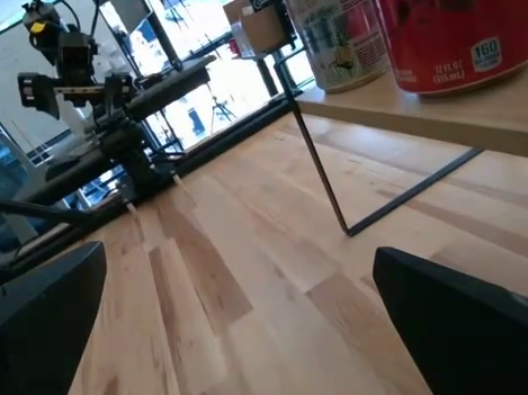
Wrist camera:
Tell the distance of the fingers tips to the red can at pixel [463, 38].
14.5 cm
